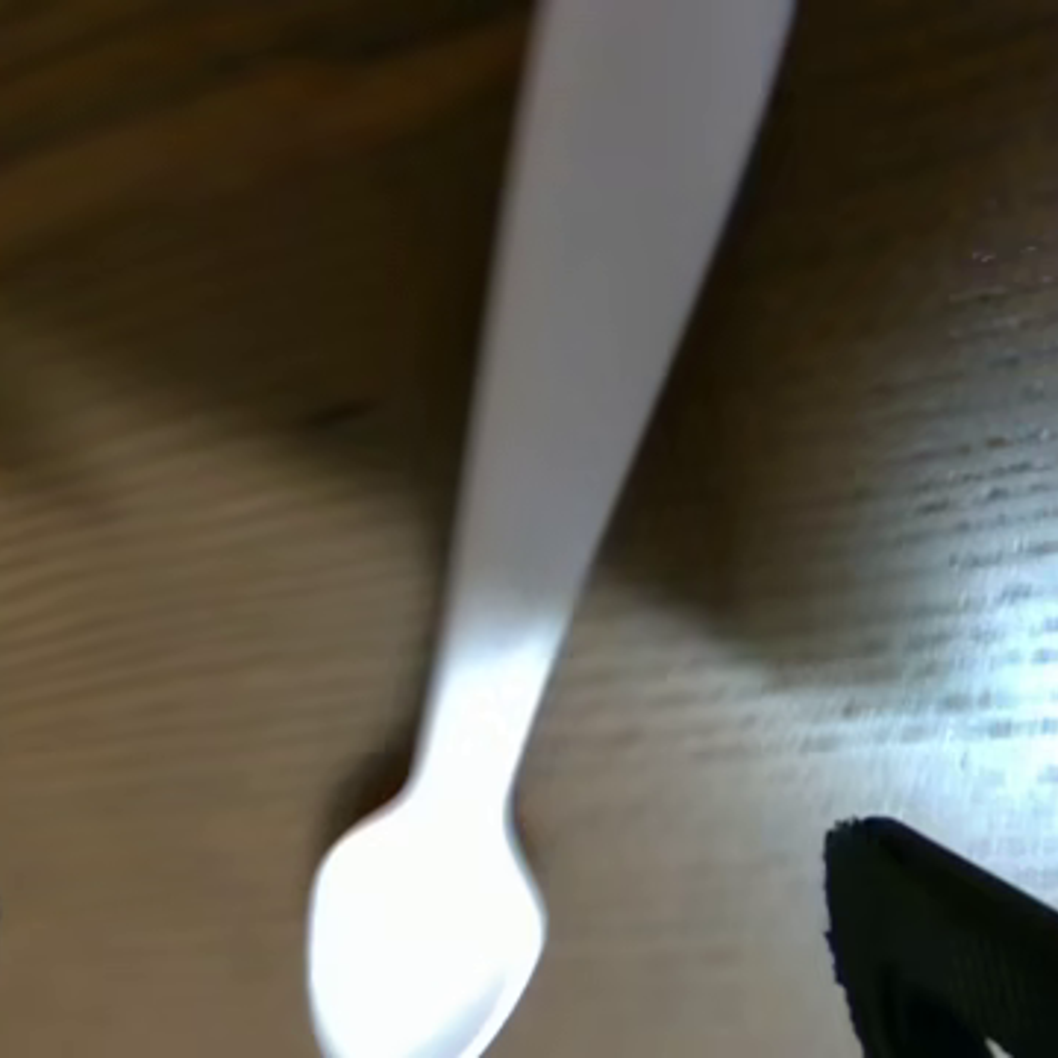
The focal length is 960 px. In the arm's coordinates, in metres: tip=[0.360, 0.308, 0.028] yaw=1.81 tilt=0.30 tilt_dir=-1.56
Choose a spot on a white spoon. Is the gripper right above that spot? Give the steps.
White spoon: at (650, 69)
Where the gripper would land: (462, 687)
Gap right in the image ≈ 0.016 m
Gap up in the image ≈ 0.074 m
Image right, in the arm's axes = (cos(yaw), sin(yaw)) = (cos(1.81), sin(1.81)) = (-0.237, 0.972)
Image up, in the arm's axes = (-sin(yaw), cos(yaw)) = (-0.972, -0.237)
Move = gap right · image right + gap up · image up = 0.016 · (-0.237, 0.972) + 0.074 · (-0.972, -0.237) = (-0.076, -0.002) m
Target = tip + move = (0.360, 0.308) + (-0.076, -0.002) = (0.284, 0.306) m
Distance to move = √((-0.076)² + (-0.002)²) = 0.076 m
Lined up (within 0.02 m)? 0.076 ≥ 0.02, so no
